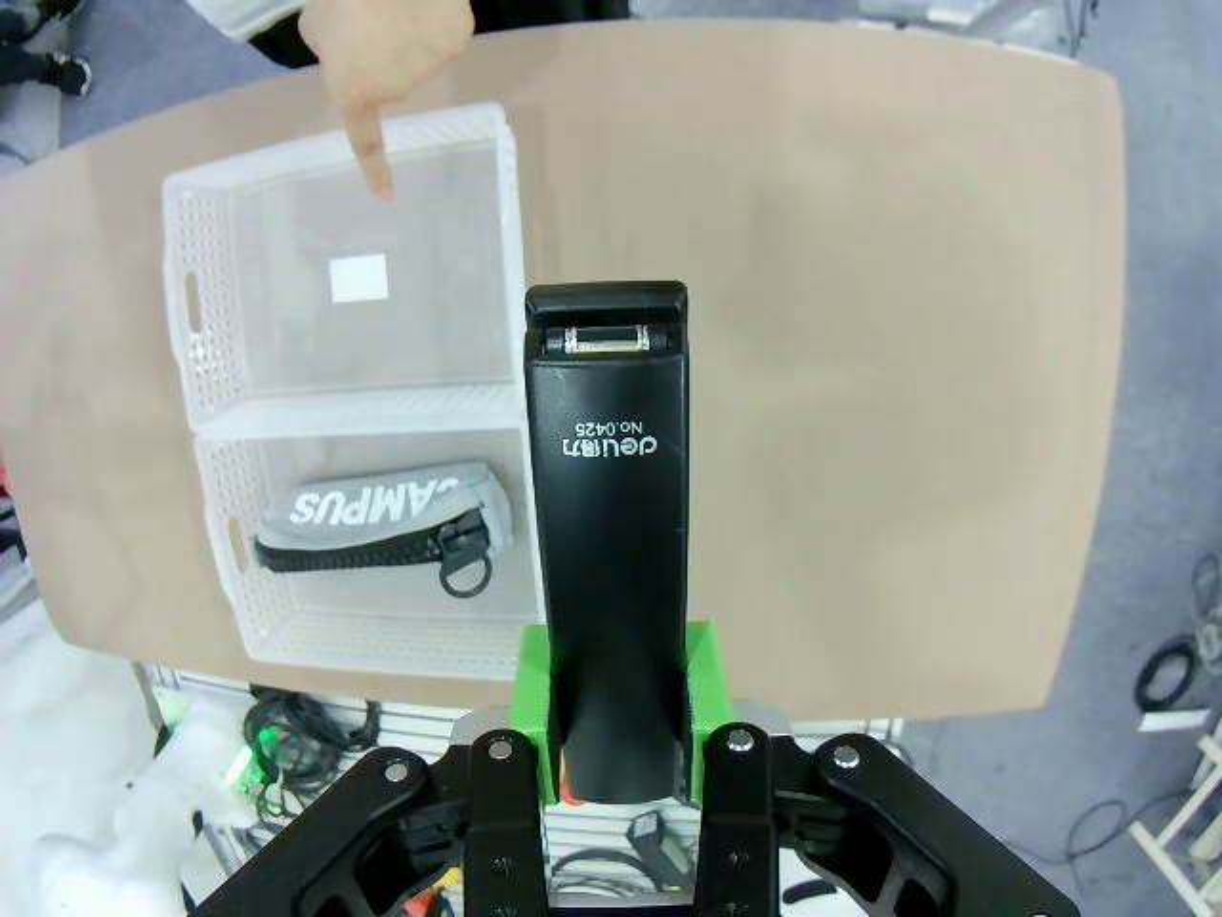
Question: Estimate the black stapler's real width, not how big it looks in the image. Answer in centimetres.
Answer: approximately 2.4 cm

